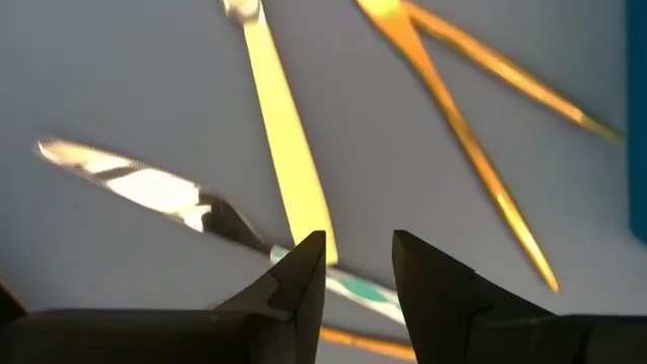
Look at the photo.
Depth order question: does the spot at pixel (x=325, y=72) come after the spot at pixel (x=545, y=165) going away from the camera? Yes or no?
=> no
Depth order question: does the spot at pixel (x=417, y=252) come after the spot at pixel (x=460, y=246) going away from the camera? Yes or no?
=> no
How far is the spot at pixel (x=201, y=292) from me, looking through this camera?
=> 17.3 centimeters
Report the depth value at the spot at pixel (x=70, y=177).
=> 15.1 centimeters
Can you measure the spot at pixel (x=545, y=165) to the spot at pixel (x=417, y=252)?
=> 13.1 centimeters
